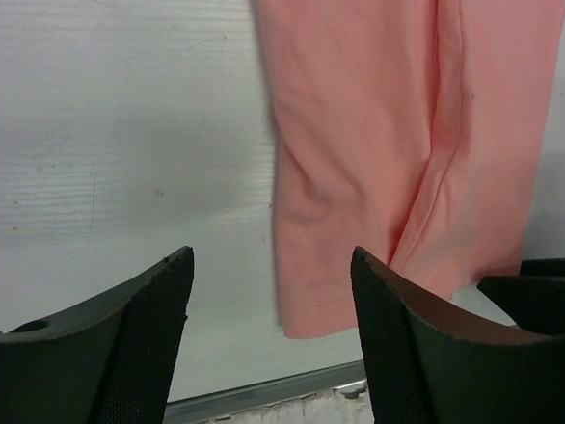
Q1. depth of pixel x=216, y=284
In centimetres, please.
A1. ~24 cm

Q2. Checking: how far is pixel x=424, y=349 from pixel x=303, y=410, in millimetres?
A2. ~241 mm

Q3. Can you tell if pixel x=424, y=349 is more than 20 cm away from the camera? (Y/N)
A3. N

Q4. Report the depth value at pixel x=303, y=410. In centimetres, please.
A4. ~28 cm

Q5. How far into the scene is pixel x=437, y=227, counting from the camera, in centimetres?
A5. ~23 cm

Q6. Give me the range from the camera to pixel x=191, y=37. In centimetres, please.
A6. ~19 cm

